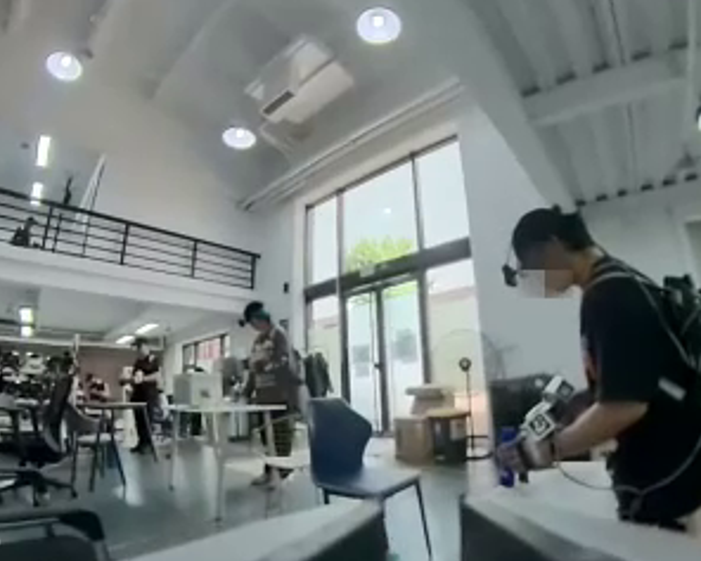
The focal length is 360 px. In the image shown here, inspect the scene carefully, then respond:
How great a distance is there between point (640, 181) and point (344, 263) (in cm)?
415.0

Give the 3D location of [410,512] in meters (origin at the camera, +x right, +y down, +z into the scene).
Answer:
(0.362, 1.516, 2.015)

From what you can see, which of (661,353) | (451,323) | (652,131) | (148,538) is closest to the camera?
(661,353)

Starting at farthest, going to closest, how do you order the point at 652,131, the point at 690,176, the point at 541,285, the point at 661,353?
the point at 690,176 > the point at 652,131 > the point at 541,285 > the point at 661,353

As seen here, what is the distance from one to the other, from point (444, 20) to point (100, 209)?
18.000 feet

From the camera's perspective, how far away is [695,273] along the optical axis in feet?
8.20

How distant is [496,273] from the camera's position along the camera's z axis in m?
3.77

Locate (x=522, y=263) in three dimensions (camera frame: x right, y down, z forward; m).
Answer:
(0.513, -0.059, 1.000)

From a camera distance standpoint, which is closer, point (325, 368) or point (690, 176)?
point (690, 176)

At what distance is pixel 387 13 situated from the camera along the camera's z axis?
346.0 centimetres

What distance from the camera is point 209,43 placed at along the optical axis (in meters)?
4.59

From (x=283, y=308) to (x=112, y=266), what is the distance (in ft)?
8.78

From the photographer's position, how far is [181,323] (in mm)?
6492

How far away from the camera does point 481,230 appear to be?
3.98m

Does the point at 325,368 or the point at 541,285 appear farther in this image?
the point at 325,368

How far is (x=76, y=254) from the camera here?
15.452 feet

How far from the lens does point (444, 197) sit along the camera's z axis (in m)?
4.71

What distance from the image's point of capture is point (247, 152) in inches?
261.32

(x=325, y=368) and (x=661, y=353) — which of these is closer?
(x=661, y=353)

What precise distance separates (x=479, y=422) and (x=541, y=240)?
3.24 meters

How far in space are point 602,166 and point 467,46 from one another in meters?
1.96

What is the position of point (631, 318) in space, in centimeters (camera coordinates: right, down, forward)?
(64.3, 7.4, 66.9)

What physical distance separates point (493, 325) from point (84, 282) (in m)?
5.40
